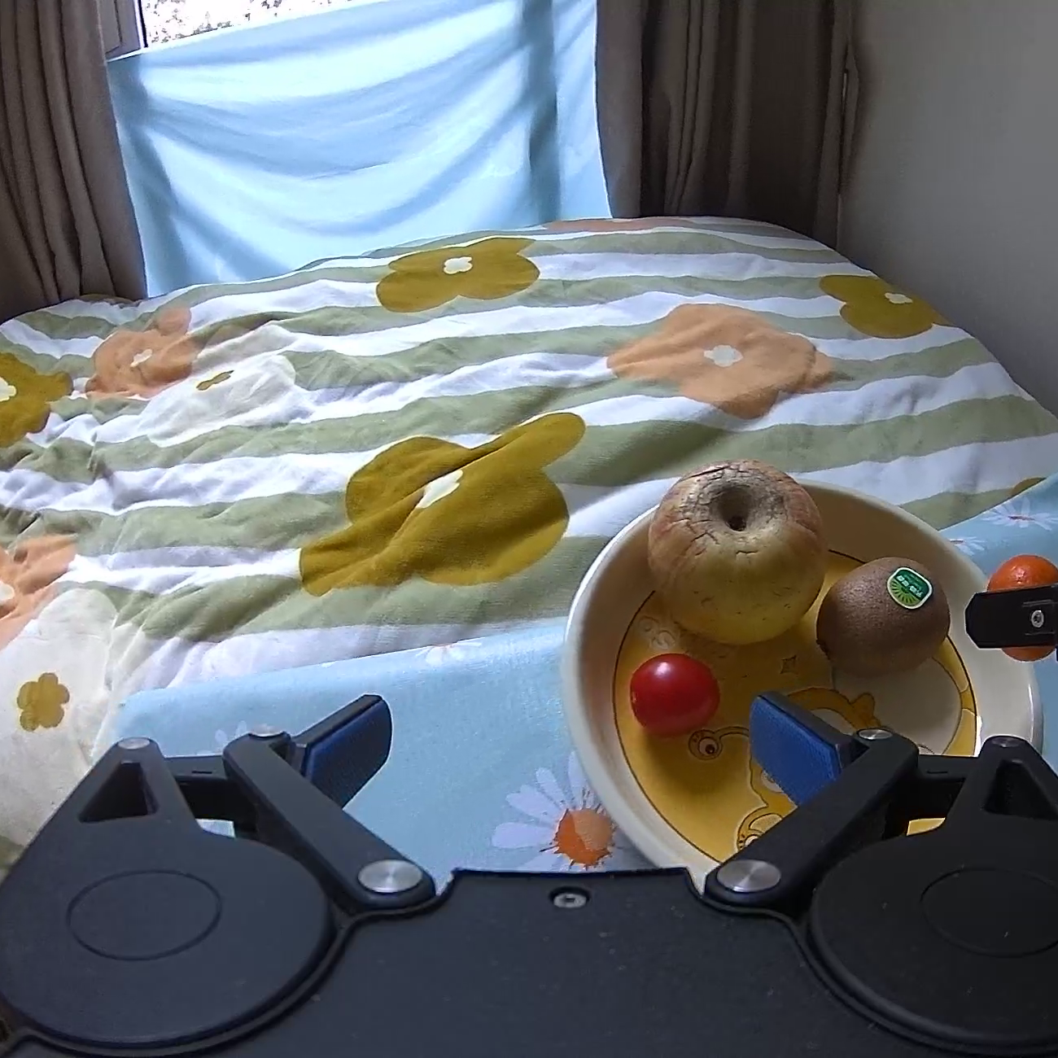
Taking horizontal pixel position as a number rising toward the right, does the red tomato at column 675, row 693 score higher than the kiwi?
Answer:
no
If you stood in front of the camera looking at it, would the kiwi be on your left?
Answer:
yes
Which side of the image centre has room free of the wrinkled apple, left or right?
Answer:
left
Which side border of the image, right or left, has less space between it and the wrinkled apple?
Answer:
right
